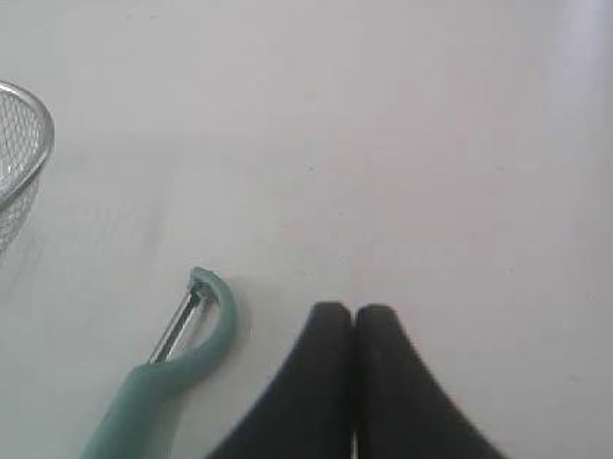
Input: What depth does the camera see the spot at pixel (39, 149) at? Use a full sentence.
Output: By my estimate, the spot at pixel (39, 149) is 13.8 inches from the camera.
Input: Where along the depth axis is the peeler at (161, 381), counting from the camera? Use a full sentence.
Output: In this image, the depth of the peeler at (161, 381) is roughly 12.4 inches.
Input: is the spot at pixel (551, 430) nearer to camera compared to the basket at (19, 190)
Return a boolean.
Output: True
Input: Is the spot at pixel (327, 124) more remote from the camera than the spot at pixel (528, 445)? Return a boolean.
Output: True
